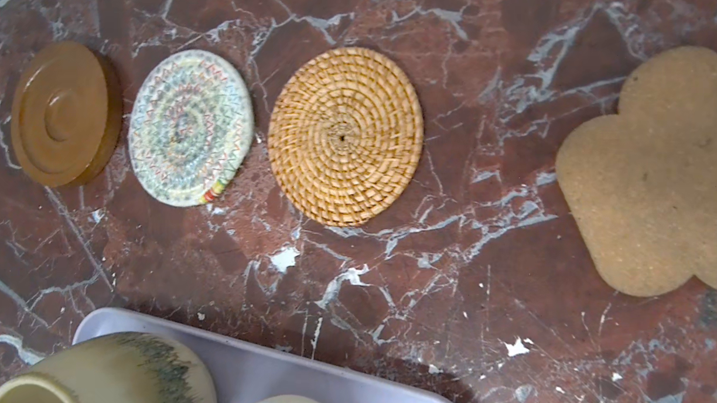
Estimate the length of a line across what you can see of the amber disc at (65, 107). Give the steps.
Physical size: about 10.8 cm
Edges: (62, 185), (69, 40)
Size in the image = sqrt((69 - 62)^2 + (185 - 40)^2) = 145 px
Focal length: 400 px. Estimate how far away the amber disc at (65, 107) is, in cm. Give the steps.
Depth = focal length * physical size / size in the image = 400 * 10.8 / 145 = 29.8 cm
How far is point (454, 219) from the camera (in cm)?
23.6
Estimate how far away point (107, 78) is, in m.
0.30
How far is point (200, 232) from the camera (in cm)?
28.7
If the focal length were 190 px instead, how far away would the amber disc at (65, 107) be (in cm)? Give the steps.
Depth = focal length * physical size / size in the image = 190 * 10.8 / 145 = 14.2 cm
